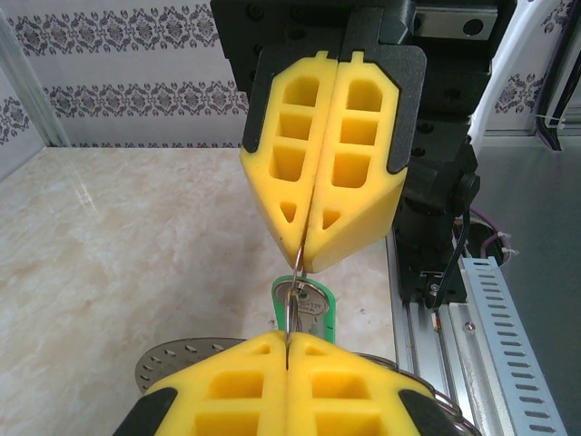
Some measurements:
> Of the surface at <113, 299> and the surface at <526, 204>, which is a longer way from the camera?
the surface at <526, 204>
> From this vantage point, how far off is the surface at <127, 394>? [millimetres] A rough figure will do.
342 mm
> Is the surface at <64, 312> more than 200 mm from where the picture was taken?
yes
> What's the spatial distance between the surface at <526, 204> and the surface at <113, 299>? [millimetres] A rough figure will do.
570 mm
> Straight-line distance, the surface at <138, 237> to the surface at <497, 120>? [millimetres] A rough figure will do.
653 mm
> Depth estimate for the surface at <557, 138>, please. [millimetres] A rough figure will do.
612 mm
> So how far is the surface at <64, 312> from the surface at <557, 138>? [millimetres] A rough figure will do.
803 mm
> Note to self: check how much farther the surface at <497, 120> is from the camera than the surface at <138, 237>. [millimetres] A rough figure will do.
131 mm
